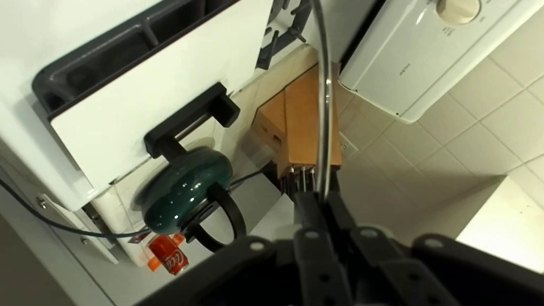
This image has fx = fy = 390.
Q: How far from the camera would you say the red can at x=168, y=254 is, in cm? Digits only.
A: 112.7
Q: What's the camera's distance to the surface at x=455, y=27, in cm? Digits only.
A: 58.8
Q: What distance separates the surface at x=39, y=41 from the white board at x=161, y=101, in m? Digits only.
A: 0.176
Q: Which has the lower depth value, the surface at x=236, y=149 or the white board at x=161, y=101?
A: white board at x=161, y=101
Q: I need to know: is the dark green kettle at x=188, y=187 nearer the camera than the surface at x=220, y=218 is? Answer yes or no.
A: yes
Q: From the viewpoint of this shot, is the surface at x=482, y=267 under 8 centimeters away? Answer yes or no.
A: no
